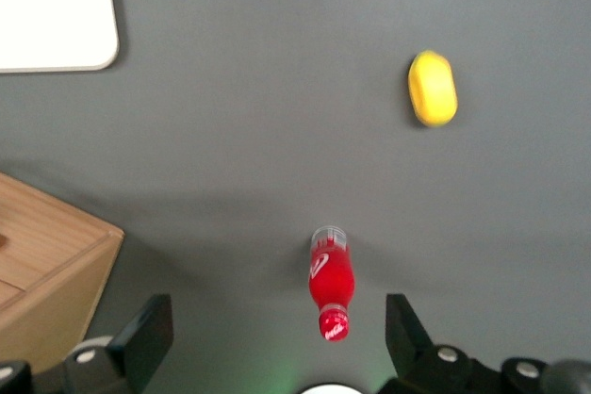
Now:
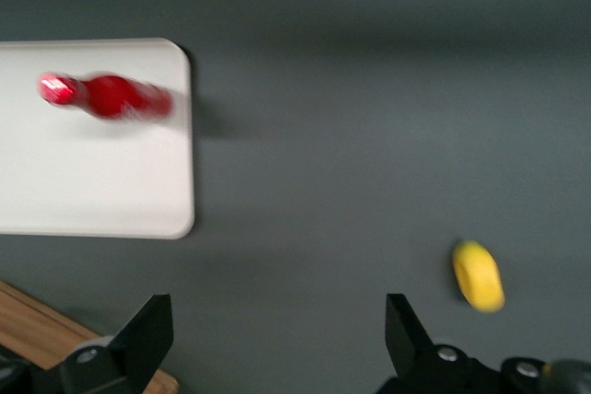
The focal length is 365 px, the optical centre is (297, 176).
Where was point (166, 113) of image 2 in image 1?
out of view
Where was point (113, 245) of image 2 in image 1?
[34, 84]
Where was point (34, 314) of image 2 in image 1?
out of view
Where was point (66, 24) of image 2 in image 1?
out of view
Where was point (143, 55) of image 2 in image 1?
out of view
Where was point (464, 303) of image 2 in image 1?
[421, 130]
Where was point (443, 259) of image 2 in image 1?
[398, 81]
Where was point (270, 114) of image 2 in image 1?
out of view
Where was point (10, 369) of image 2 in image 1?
on the gripper
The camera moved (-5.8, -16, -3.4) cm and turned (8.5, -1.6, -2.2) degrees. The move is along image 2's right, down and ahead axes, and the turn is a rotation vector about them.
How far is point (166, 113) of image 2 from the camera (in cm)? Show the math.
In image 1: out of view, so can't triangulate
Estimated depth ≈ 48.7 cm
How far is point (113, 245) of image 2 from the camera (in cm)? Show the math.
In image 1: (34, 84)
Lens distortion: small
With the camera's turn undone = (34, 84) rotated by (-8.5, 1.6, 2.2) degrees = (59, 132)
Disparity in y = 132 - 245 = -113 px
Pixels from centre = 132 - 176 = -44 px
Depth = (focal length * move down - pixels from centre * move ahead) / disparity = (365 * (-16) - (-44) * (-3.4)) / (-113) = (-5840 - 149.6) / (-113) = -5989.6 / (-113) = 53.0 cm
